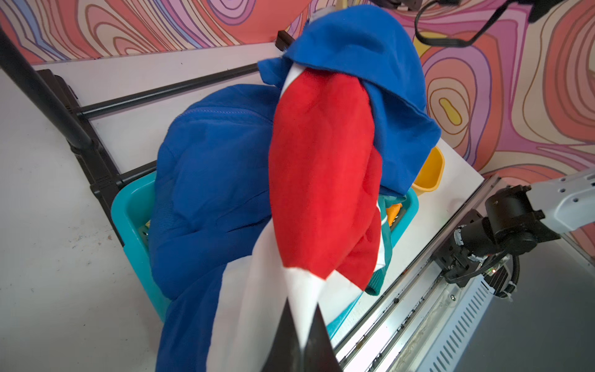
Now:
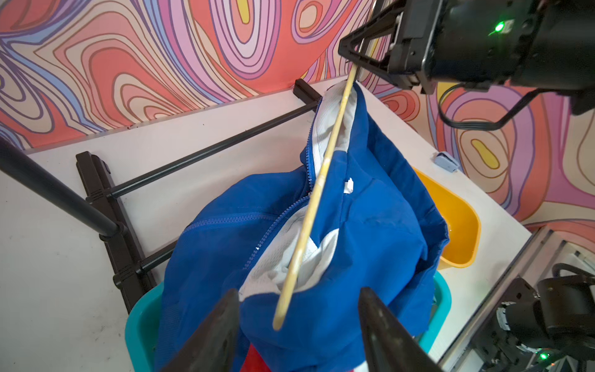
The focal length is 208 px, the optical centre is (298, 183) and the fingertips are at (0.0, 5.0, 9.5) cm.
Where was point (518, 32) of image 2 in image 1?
out of view
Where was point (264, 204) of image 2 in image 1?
[252, 105]
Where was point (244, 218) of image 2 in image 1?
[233, 112]
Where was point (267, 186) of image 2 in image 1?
[252, 92]
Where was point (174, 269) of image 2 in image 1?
[170, 146]
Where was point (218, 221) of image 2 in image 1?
[209, 110]
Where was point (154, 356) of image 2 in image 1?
[147, 235]
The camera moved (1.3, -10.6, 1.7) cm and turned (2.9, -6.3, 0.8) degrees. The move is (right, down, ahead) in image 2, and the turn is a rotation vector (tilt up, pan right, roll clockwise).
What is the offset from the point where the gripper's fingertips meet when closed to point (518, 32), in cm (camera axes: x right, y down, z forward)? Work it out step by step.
Match in image 1: out of view, so can't triangulate
Estimated depth ≈ 14.2 cm
Right of the camera ≈ 15.0 cm
Down from the camera ≈ -9.7 cm
From the fingertips = (right, down, depth) − fingertips = (15.0, -9.7, 14.2) − (0.0, 5.0, 9.5) = (15.0, -14.7, 4.7) cm
Would closing now pinch that exact spot? no
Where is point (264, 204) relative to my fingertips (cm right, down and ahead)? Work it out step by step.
Match in image 1: (252, 105)
Lens distortion: small, but non-square pixels can throw off triangulation
Estimated depth ≈ 26.9 cm
Right of the camera ≈ -4.4 cm
Down from the camera ≈ 2.5 cm
From the fingertips = (right, down, depth) − fingertips = (-4.4, 2.5, 26.9) − (0.0, 5.0, 9.5) = (-4.4, -2.5, 17.4) cm
Would closing now pinch that exact spot? no
